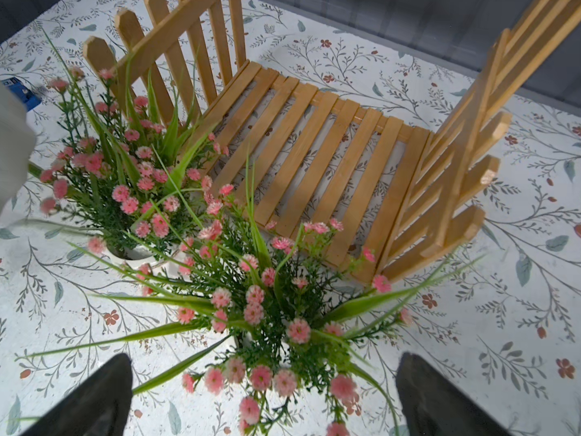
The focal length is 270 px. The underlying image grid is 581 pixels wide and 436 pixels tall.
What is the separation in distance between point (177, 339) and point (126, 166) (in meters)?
0.187

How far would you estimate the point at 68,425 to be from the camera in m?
0.058

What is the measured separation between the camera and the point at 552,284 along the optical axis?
1.046 feet

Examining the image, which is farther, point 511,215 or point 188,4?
point 511,215

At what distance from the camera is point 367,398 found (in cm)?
26.8

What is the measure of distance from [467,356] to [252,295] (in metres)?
0.256

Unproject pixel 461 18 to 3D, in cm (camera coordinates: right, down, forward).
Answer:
(25.7, -28.1, 43.2)

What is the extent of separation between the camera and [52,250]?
0.306m

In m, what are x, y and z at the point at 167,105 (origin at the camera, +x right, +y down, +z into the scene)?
(-0.141, -0.120, 0.300)

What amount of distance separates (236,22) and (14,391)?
461 millimetres

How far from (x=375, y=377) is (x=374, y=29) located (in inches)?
20.26

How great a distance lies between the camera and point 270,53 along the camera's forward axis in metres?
0.450

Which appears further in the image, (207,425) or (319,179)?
(319,179)

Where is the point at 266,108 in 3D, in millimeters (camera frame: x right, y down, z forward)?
(-35, -143, 379)

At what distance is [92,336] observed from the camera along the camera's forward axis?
0.896ft

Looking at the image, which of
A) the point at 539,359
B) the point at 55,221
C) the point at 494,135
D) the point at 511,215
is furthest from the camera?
the point at 511,215

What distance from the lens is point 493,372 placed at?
282 mm

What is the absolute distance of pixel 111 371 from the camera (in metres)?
0.075

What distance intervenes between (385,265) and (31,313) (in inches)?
15.29

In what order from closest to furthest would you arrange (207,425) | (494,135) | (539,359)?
(494,135)
(207,425)
(539,359)

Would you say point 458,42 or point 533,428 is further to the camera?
point 458,42

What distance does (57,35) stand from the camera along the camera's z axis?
17.81 inches

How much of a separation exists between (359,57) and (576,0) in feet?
1.068
